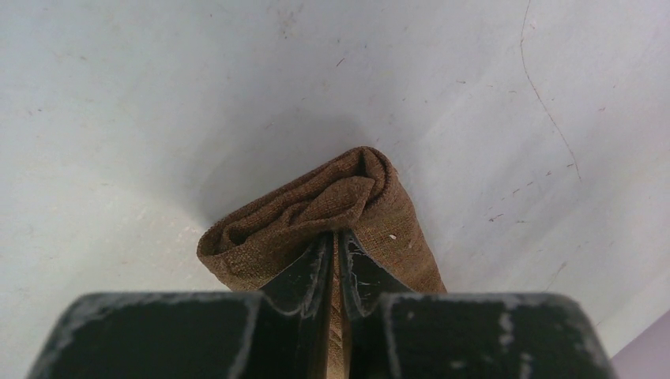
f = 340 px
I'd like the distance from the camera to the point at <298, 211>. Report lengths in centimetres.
About 13.8 cm.
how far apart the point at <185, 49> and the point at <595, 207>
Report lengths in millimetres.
Just about 311 mm.
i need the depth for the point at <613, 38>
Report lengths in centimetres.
It's 17.1 cm away.
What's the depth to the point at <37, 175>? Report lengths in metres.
It's 0.099 m away.
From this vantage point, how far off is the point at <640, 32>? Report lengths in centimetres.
17.7 cm or so.
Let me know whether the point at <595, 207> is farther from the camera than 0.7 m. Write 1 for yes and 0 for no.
0
